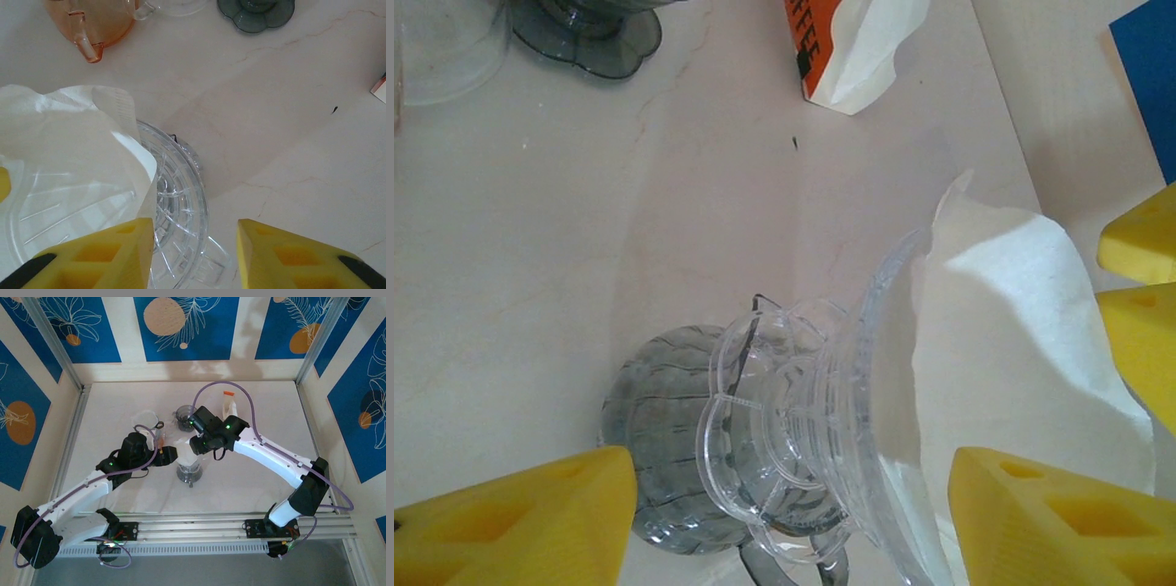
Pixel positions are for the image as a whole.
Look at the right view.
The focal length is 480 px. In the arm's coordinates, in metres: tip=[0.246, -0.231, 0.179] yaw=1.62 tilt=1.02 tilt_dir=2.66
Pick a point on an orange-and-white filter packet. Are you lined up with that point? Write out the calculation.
Orange-and-white filter packet: pixel (853, 50)
Where the gripper would land, going straight down: (561, 476)
Gap right in the picture ≈ 0.141 m
Gap up in the picture ≈ 0.295 m
Picture right, in the arm's axes = (cos(yaw), sin(yaw)) = (cos(1.62), sin(1.62)) = (-0.049, 0.999)
Picture up, in the arm's axes = (-sin(yaw), cos(yaw)) = (-0.999, -0.049)
Move = gap right × picture right + gap up × picture up = 0.141 × (-0.049, 0.999) + 0.295 × (-0.999, -0.049) = (-0.302, 0.126) m
Goal = tip + move = (0.246, -0.231) + (-0.302, 0.126) = (-0.056, -0.105) m
Distance to move = √((-0.302)² + 0.126²) = 0.327 m
Lined up (within 0.02 m)? 0.327 ≥ 0.02, so no
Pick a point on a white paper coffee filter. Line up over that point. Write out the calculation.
White paper coffee filter: pixel (1005, 329)
Where the gripper would land, going straight down: (561, 476)
Gap right in the picture ≈ 0.059 m
Gap up in the picture ≈ 0.035 m
Picture right, in the arm's axes = (cos(yaw), sin(yaw)) = (cos(1.62), sin(1.62)) = (-0.049, 0.999)
Picture up, in the arm's axes = (-sin(yaw), cos(yaw)) = (-0.999, -0.049)
Move = gap right × picture right + gap up × picture up = 0.059 × (-0.049, 0.999) + 0.035 × (-0.999, -0.049) = (-0.038, 0.057) m
Goal = tip + move = (0.246, -0.231) + (-0.038, 0.057) = (0.208, -0.174) m
Distance to move = √((-0.038)² + 0.057²) = 0.069 m
Lined up to begin with (within 0.02 m)? 0.069 ≥ 0.02, so no
